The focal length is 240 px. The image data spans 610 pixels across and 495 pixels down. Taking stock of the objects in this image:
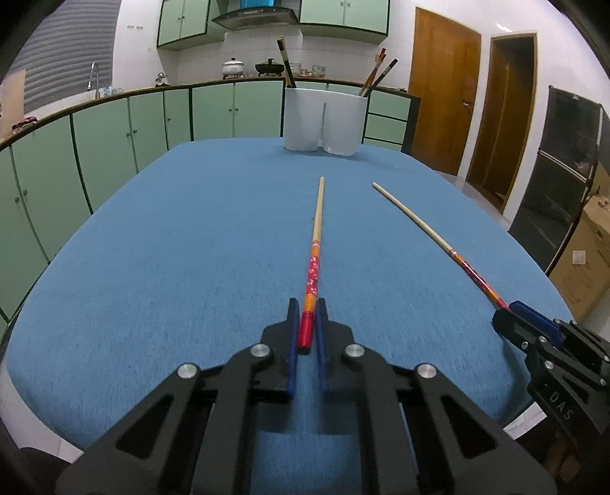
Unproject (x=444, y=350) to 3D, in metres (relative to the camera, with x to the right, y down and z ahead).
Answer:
(0.082, 0.060, 0.112)

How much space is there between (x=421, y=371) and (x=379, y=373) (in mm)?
15

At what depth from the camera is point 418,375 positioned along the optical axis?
6.3 centimetres

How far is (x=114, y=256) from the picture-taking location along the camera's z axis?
0.498 ft

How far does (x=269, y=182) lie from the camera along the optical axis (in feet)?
0.926

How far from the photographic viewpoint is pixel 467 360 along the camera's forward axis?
0.346 feet

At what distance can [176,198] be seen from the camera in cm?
23.7

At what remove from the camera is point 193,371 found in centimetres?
6.3

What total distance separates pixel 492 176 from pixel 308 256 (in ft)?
10.734

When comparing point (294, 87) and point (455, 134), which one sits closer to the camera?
point (294, 87)

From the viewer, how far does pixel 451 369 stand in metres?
0.102

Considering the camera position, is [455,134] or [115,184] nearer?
[115,184]

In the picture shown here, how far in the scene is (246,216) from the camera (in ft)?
0.693

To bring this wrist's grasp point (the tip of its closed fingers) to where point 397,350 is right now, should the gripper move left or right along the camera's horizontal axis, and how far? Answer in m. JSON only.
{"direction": "right", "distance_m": 0.050}

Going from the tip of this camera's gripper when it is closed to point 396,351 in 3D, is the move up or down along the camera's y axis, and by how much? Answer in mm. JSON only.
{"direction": "down", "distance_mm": 21}

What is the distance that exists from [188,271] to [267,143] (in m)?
0.383

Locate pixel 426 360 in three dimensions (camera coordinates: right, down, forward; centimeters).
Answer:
(6.7, 6.2, 10.8)

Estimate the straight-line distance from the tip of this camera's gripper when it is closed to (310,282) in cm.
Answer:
2.2

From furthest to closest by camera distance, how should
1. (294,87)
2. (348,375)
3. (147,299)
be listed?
(294,87) → (147,299) → (348,375)

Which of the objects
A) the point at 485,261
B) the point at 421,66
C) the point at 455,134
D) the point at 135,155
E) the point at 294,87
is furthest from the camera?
the point at 455,134

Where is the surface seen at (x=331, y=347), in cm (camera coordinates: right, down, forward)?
(1.0, 3.9, 8.6)

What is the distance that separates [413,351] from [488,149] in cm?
319.2

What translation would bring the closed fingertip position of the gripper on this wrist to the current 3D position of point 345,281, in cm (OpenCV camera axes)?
(2.6, -1.3, 2.5)

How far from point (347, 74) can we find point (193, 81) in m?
1.804

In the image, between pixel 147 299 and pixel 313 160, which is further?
pixel 313 160

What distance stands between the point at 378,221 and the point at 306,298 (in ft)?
0.414

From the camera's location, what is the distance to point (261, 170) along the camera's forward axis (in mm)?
315
